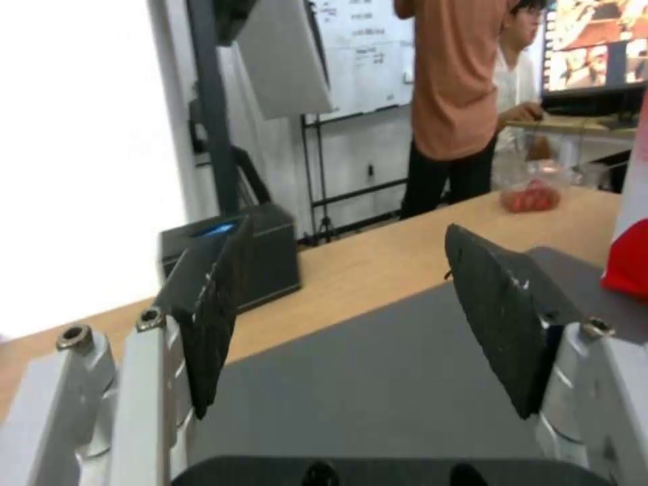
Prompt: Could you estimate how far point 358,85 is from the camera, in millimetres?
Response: 2766 mm

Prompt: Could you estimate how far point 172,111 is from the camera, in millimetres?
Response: 618 mm

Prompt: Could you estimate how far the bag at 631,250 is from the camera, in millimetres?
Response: 398 mm

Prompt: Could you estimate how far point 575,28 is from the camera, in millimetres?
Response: 1249 mm

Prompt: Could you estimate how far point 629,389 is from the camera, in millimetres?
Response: 65 mm

